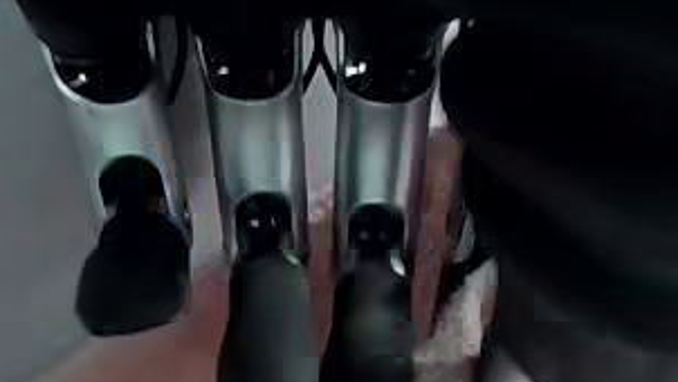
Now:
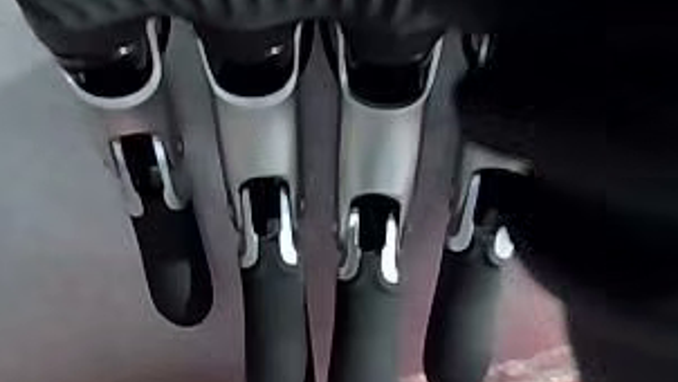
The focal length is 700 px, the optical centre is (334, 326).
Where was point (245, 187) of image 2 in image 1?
moved
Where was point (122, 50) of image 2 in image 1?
on the gripper
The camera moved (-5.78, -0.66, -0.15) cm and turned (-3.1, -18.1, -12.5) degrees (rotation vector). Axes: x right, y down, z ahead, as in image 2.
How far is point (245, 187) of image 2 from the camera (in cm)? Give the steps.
In image 1: it moved, so can't triangulate
Depth by eye ≈ 14.4 cm
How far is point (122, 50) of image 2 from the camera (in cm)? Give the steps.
In image 1: it moves with the camera, so can't triangulate
Depth by eye ≈ 11.9 cm
